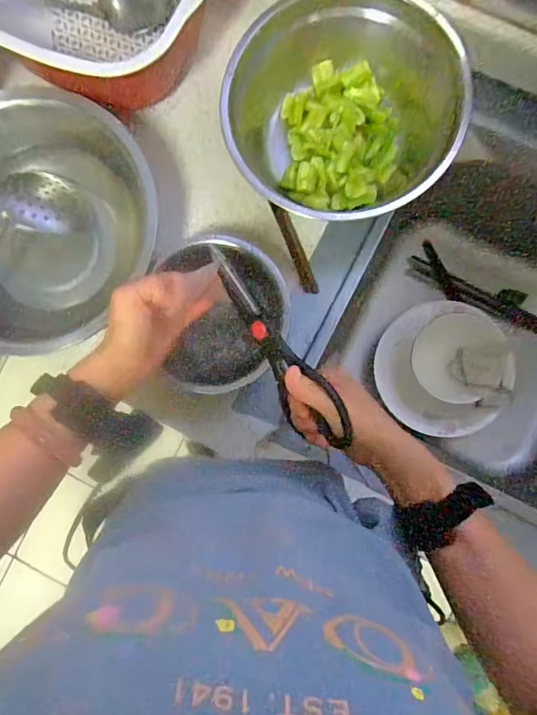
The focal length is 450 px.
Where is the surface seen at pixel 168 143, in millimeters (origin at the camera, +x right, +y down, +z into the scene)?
(-125, -257, 567)

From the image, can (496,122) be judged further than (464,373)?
No

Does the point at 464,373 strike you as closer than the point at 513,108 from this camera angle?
No

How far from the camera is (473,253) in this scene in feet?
2.280

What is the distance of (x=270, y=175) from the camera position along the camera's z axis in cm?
56.7

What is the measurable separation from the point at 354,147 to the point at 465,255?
0.849 feet

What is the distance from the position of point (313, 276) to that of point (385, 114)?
0.205m

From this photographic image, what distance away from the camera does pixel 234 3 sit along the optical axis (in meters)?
0.554

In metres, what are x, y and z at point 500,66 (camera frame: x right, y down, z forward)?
(0.248, -0.313, 0.553)

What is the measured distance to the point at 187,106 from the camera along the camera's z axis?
22.42 inches

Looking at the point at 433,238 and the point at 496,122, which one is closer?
the point at 496,122

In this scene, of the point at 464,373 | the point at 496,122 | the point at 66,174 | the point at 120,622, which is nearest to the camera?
the point at 120,622

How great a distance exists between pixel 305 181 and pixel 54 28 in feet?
1.195

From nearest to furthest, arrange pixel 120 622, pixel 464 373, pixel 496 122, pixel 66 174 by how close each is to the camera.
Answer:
pixel 120 622 < pixel 66 174 < pixel 496 122 < pixel 464 373

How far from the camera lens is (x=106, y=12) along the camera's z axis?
559 millimetres

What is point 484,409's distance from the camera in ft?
2.206

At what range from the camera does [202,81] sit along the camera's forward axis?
0.569 metres

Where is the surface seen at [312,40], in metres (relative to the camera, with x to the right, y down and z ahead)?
(0.047, -0.374, 0.586)

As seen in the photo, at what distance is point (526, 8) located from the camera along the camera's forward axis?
509 mm

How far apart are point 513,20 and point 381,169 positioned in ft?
0.576

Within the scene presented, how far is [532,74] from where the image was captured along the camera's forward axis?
547 millimetres

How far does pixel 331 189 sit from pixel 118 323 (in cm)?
31.0

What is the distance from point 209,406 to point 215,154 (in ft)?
1.003
